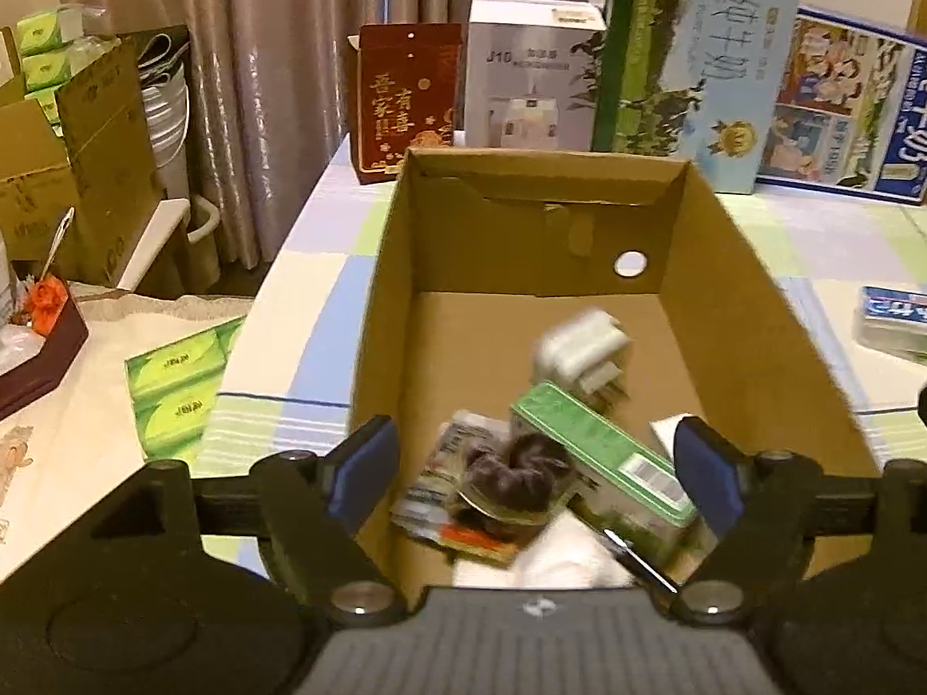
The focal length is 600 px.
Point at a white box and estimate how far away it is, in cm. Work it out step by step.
Location: (531, 75)
Endpoints: (464, 68), (596, 82)
Size in the image = √((596 - 464)² + (82 - 68)²) = 133 px
Real size ≈ 13.3 cm
Depth = focal length · real size / size in the image = 600 · 13.3 / 133 = 60.0 cm
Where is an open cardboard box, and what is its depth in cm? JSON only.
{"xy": [762, 287], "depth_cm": 32.4}
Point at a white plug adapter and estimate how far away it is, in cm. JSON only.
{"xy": [583, 355], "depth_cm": 35.7}
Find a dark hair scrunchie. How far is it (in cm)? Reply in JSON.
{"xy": [515, 470], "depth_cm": 27.5}
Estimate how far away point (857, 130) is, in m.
0.656
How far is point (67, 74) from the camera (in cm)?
88.8
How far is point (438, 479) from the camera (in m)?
0.310
